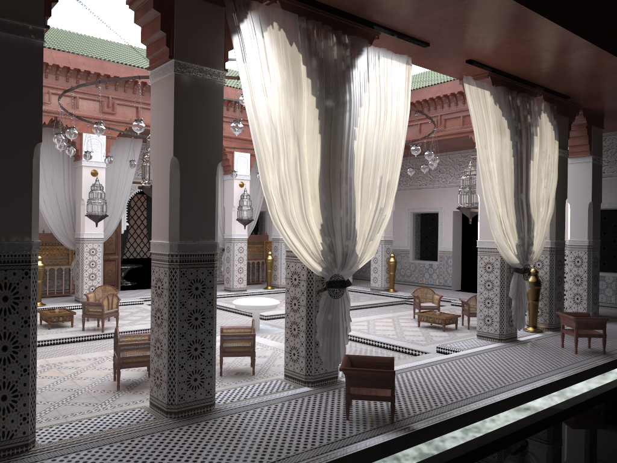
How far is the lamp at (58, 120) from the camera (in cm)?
385.5
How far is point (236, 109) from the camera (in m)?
3.267
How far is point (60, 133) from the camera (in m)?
4.101
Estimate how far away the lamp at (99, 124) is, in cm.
343.9
